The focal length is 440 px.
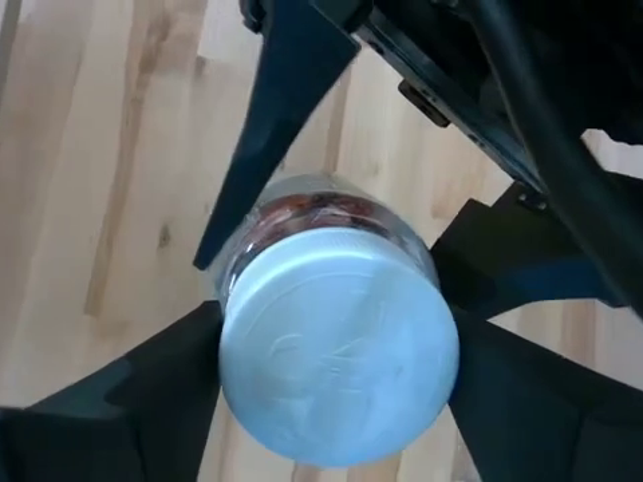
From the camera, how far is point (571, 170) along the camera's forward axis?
7.0 centimetres

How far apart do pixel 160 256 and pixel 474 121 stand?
27.3cm

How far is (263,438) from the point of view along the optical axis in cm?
9.1

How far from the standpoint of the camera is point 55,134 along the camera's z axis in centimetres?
32.2

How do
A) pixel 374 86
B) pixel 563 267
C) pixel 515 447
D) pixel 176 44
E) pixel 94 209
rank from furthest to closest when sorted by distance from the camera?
1. pixel 374 86
2. pixel 176 44
3. pixel 94 209
4. pixel 563 267
5. pixel 515 447

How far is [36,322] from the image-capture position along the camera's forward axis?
302 millimetres

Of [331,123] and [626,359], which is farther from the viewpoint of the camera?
[626,359]

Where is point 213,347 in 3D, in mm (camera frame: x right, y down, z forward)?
(-23, 22, 90)

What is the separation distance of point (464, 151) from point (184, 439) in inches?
14.77

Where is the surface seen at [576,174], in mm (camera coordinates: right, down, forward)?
(39, -10, 69)

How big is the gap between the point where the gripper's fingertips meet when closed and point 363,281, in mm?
28

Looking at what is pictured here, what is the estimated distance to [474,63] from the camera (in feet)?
0.344

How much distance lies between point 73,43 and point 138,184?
127 millimetres

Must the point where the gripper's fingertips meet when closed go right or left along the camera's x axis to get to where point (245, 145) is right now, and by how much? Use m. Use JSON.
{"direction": "left", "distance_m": 0.021}

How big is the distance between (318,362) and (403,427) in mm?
25

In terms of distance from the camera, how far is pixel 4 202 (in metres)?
0.307

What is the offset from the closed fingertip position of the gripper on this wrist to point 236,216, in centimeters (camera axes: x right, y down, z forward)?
(-2.6, -2.7, 1.0)

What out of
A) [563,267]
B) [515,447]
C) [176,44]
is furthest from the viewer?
[176,44]

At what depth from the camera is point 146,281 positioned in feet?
1.063

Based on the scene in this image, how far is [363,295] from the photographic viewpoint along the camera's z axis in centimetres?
8.5

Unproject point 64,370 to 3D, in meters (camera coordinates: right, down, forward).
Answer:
(-0.188, 0.095, 0.302)

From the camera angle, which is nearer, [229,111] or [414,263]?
[414,263]

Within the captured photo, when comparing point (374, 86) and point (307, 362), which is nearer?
point (307, 362)

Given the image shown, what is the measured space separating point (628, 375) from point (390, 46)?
0.432 metres

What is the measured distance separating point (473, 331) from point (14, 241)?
33.8cm

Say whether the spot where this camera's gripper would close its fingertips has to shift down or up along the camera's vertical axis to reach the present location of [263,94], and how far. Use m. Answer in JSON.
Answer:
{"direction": "up", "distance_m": 0.054}

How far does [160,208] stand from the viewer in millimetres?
333
